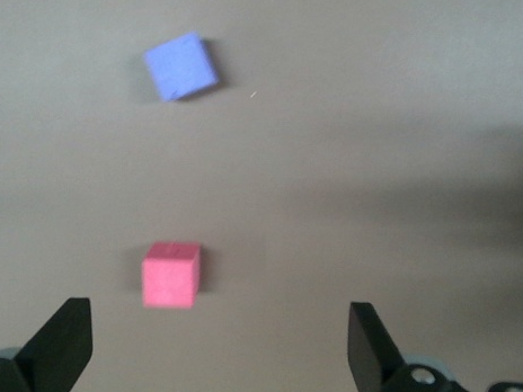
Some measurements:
Do you know how wide the red-pink cube @ column 170, row 264 is?
(A) 98 mm (B) 67 mm
B
Am I right that the purple-blue cube @ column 180, row 67 is wider than 100 mm?
(A) No (B) Yes
A
What is the depth value of the red-pink cube @ column 170, row 264?
(A) 779 mm (B) 516 mm
B
